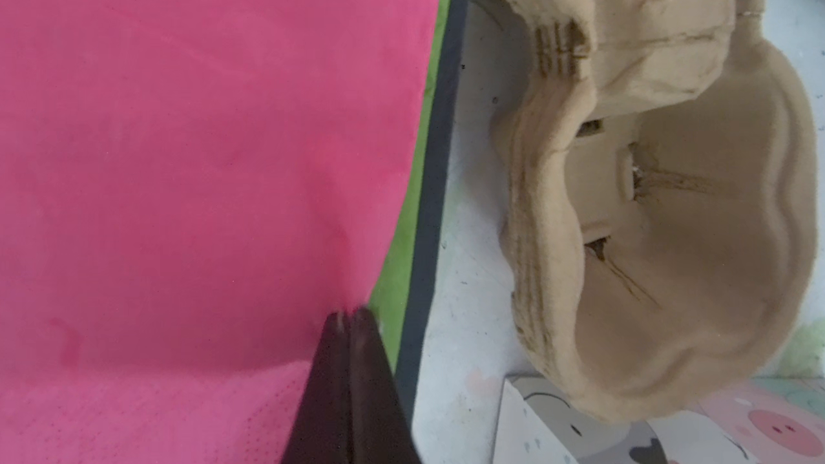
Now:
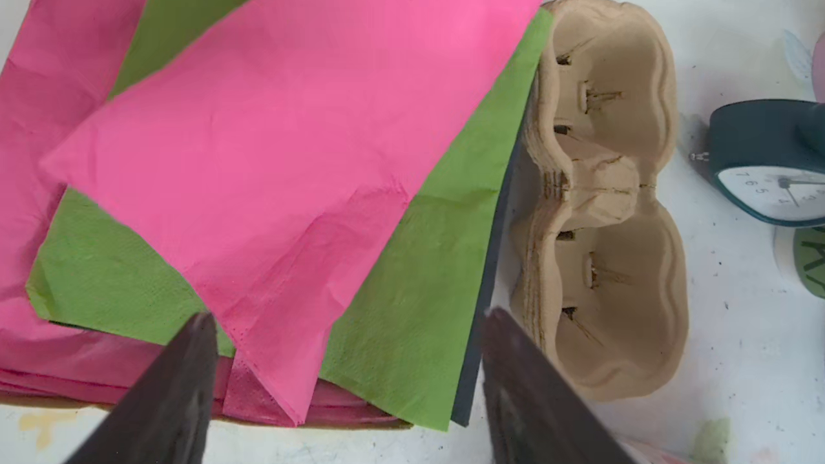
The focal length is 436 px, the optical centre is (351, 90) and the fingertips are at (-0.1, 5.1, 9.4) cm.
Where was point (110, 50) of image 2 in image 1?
out of view
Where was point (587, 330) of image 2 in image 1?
[629, 277]
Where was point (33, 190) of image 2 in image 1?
out of view
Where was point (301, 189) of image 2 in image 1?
out of view
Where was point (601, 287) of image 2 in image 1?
[650, 196]
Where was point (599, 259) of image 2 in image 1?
[646, 154]
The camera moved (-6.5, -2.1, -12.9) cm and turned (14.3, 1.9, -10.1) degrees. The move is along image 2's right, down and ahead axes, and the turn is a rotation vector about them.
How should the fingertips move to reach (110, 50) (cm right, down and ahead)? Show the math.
Match in image 1: out of view, so can't triangulate
Estimated depth ≈ 19.9 cm
Right of the camera = (x − centre x) × depth / focal length = (110 − 351) × 19.9 / 436 = -11.0 cm
Down from the camera = (y − centre y) × depth / focal length = (50 − 90) × 19.9 / 436 = -1.8 cm
From the fingertips = (right, down, depth) − fingertips = (-11.0, -1.8, 19.9) − (-0.1, 5.1, 9.4) = (-10.9, -6.9, 10.5) cm
Between the fingers? no
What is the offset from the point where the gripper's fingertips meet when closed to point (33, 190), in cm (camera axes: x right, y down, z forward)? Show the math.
Match in image 1: out of view, so can't triangulate
Estimated depth ≈ 18.2 cm
Right of the camera ≈ -13.3 cm
Down from the camera ≈ 3.9 cm
From the fingertips = (right, down, depth) − fingertips = (-13.3, 3.9, 18.2) − (-0.1, 5.1, 9.4) = (-13.2, -1.2, 8.8) cm
Between the fingers? no
